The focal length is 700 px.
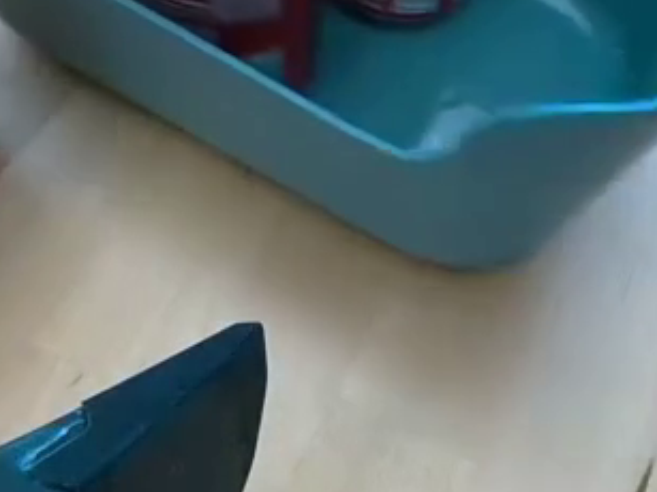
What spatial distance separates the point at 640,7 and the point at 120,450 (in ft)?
0.873

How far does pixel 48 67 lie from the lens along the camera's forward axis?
27.3 centimetres

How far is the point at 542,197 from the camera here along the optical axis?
174 millimetres

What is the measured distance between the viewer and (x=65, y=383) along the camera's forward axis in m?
0.219

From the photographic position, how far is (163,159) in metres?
0.256

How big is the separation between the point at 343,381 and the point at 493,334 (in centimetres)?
5.3

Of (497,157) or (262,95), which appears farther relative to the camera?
(262,95)

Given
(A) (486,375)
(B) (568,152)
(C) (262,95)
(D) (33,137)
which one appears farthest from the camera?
(D) (33,137)

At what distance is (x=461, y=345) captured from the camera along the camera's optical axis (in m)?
0.227

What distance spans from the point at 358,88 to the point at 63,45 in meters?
0.104

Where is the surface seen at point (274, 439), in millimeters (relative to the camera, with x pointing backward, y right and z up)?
(-212, -16, -58)

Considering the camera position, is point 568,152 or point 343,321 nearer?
point 568,152

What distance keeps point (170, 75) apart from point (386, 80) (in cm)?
8.9

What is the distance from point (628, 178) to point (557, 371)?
8.6 centimetres

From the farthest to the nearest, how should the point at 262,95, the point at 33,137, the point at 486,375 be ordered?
the point at 33,137, the point at 486,375, the point at 262,95

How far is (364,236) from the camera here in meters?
0.244

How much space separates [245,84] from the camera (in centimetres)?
18.5

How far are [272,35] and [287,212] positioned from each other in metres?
0.060

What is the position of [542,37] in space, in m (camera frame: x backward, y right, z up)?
(-0.279, 0.089, 0.087)

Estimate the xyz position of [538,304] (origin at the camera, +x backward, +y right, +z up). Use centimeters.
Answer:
(-23.4, 7.3, -2.0)

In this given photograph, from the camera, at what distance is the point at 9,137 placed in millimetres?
258

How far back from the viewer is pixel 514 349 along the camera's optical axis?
226 mm

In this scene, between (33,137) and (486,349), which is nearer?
(486,349)
